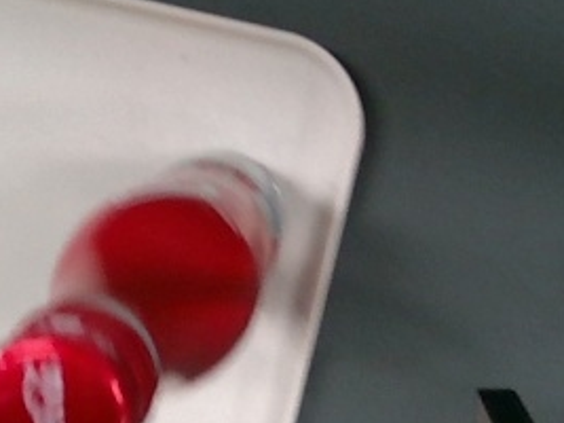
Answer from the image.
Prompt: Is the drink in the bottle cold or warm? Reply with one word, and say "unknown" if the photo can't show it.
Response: Unknown

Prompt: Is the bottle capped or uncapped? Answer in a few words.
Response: It is capped.

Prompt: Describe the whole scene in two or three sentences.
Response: A bottle with a red cap and a red section on its body is seen close up and somewhat blurred, over the rounded corner of a white tray. The tray sits on a plain dark grey surface. A small black piece, probably part of the gripper, shows at the bottom right edge.

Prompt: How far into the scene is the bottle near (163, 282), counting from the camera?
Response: 185 millimetres.

